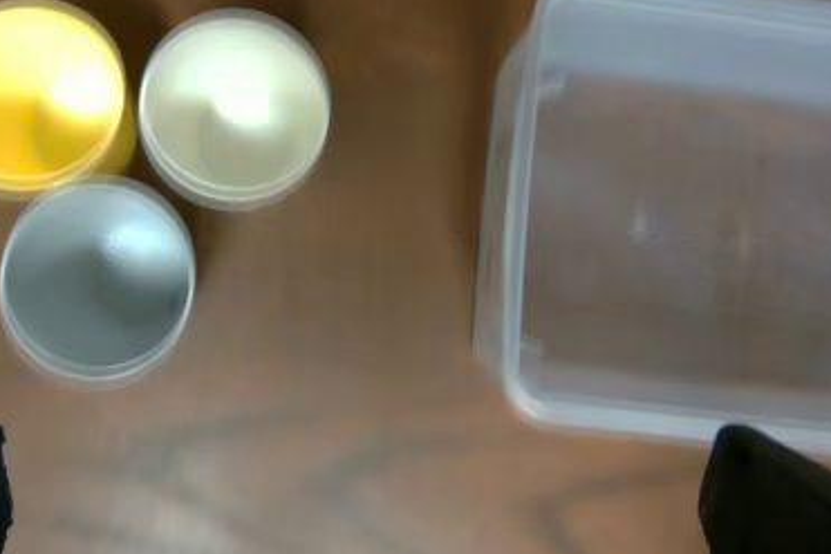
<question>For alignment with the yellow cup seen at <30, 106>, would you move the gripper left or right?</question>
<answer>Looks like left.</answer>
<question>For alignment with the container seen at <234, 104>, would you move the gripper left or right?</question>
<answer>Looks like left.</answer>
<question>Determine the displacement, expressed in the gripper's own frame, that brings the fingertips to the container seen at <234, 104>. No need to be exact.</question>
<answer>Measured from the fingertips in the gripper's frame, the container seen at <234, 104> lies 0.05 m to the left, 0.04 m down and 0.27 m forward.</answer>
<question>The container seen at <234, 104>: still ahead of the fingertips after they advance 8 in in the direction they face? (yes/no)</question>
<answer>yes</answer>
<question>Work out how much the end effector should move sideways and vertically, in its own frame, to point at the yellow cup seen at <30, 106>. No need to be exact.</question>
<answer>Move the gripper 0.16 m to the left and 0.04 m down.</answer>
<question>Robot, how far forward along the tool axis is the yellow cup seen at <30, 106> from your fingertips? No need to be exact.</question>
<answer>Estimated 0.27 m.</answer>
